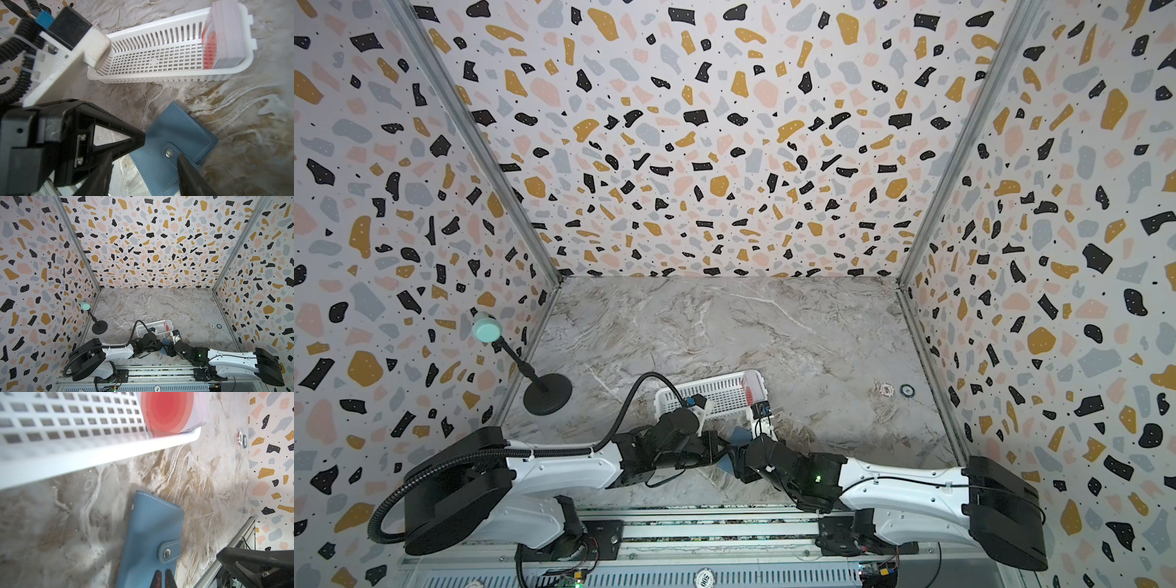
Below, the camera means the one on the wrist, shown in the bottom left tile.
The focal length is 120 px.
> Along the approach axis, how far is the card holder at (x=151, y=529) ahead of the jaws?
4.1 cm
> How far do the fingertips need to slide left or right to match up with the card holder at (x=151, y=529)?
1.1 cm to the left
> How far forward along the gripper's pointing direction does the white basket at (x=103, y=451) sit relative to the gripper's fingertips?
1.3 cm
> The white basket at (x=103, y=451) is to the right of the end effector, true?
No
